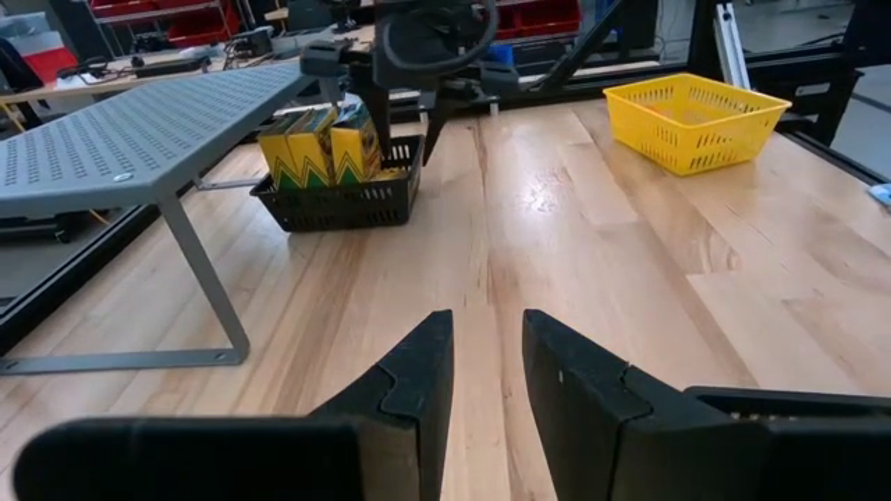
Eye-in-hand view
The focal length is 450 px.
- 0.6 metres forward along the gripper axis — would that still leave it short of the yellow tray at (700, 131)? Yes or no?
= no
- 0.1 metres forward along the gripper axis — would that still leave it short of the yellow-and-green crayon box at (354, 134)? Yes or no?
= yes
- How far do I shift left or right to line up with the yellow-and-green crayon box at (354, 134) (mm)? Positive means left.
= 94
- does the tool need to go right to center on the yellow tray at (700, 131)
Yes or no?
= yes
